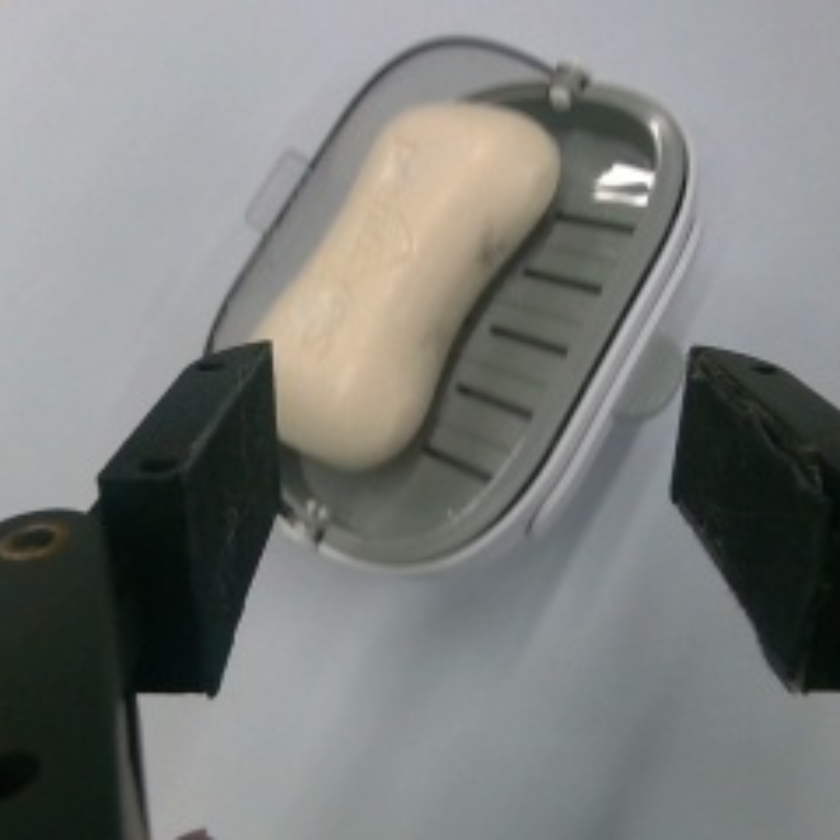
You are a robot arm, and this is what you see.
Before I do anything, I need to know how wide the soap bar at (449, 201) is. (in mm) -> 39mm
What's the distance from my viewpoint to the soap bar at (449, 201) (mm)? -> 171mm
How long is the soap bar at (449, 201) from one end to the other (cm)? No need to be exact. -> 9cm
